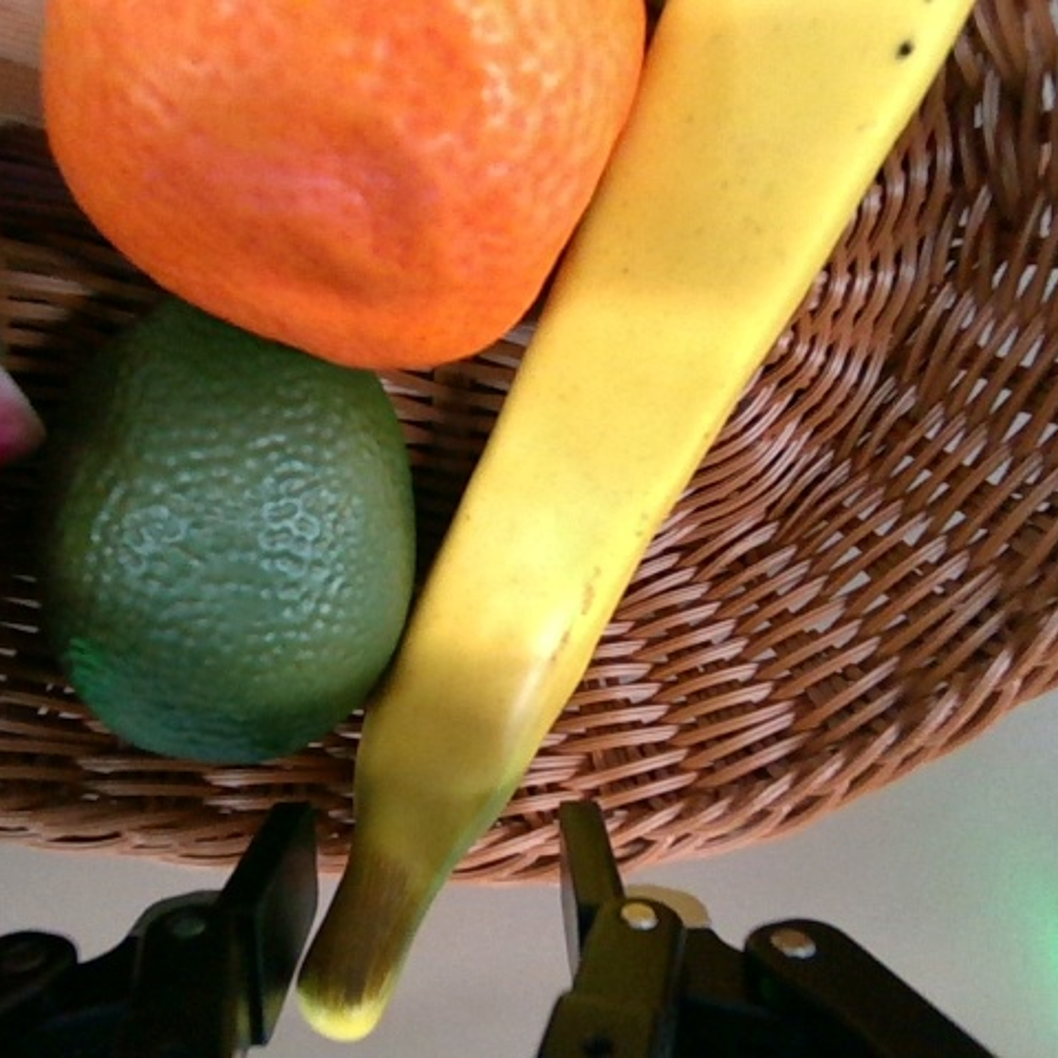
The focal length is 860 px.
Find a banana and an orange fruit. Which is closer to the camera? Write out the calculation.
Banana: pixel (631, 419), depth ≈ 13.7 cm
Orange fruit: pixel (333, 155), depth ≈ 9.0 cm
Compare the depths: 9.0 < 13.7
Answer: orange fruit
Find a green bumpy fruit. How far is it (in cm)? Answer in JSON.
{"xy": [234, 563], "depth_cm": 12.6}
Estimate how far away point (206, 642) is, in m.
0.129
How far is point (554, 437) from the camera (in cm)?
14.0
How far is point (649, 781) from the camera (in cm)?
18.2
